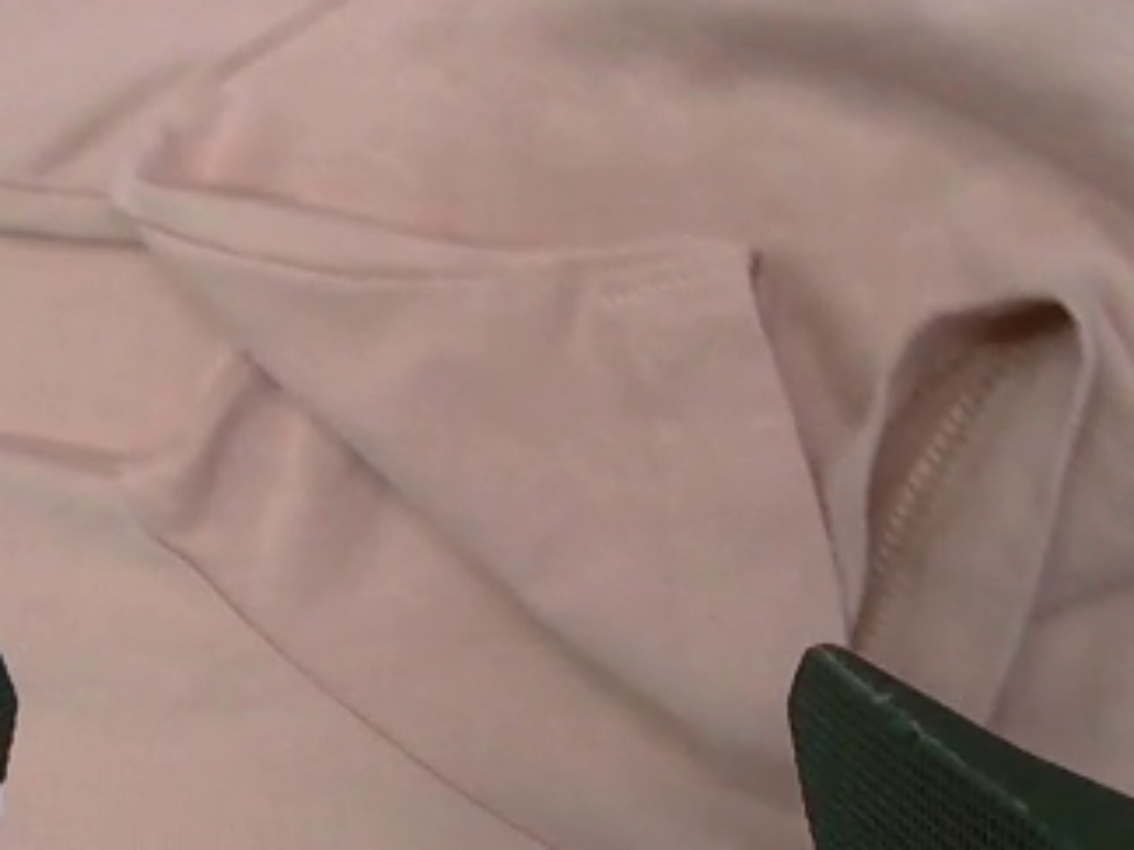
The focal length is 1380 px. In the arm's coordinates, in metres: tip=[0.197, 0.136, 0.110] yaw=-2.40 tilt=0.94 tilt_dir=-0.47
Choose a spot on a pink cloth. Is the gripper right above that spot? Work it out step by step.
Pink cloth: pixel (390, 204)
Going straight down, the gripper lands at: (649, 601)
Error right in the picture ≈ -0.049 m
Error up in the picture ≈ 0.072 m
Picture right, in the arm's axes = (cos(yaw), sin(yaw)) = (cos(-2.40), sin(-2.40)) = (-0.737, -0.675)
Picture up, in the arm's axes = (-sin(yaw), cos(yaw)) = (0.675, -0.737)
Move = error right × picture right + error up × picture up = -0.049 × (-0.737, -0.675) + 0.072 × (0.675, -0.737) = (0.085, -0.020) m
Goal = tip + move = (0.197, 0.136) + (0.085, -0.020) = (0.282, 0.116) m
Distance to move = √(0.085² + (-0.020)²) = 0.087 m
Lined up (within 0.02 m)? 0.087 ≥ 0.02, so no
